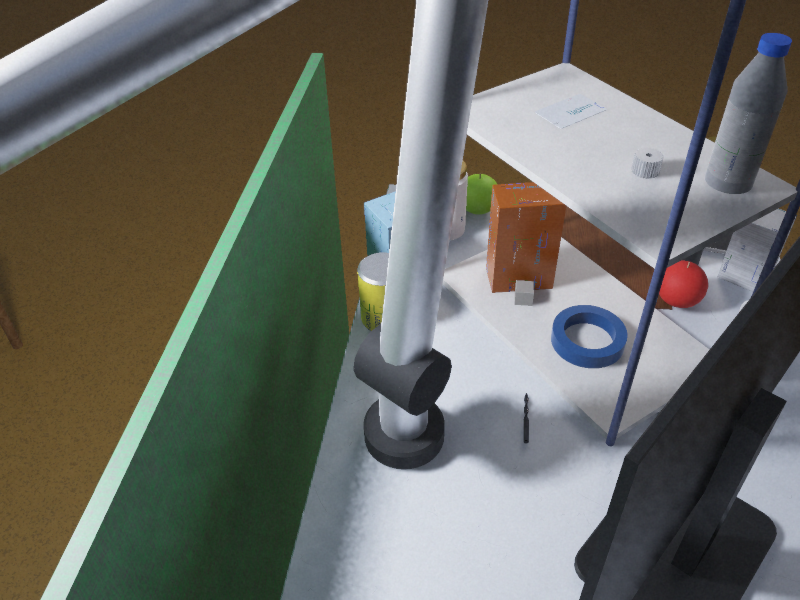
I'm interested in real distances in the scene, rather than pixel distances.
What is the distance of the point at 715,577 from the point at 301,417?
0.753m

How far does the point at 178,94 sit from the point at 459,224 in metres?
2.286

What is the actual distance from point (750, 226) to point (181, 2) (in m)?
0.953

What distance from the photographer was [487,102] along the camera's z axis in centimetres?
105.8

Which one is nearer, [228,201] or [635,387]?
[635,387]

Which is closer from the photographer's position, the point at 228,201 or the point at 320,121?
the point at 320,121

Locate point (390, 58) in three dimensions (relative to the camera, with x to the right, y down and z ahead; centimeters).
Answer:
(-4.3, -109.2, 342.1)

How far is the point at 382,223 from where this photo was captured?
1.178 metres

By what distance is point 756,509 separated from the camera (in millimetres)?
937

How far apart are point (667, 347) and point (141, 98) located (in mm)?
2709

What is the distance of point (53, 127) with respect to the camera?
0.523 meters

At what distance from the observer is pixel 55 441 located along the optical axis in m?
1.916

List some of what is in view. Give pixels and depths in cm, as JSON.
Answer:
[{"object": "box", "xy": [751, 250], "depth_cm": 119.4}]

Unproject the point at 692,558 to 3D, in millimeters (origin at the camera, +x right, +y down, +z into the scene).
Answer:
(331, 292, 856)

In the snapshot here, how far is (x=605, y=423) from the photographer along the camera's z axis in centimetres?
103.3

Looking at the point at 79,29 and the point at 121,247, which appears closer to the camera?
the point at 79,29

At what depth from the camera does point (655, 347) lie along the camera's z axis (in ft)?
3.716

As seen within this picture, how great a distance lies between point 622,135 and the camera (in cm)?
98.9
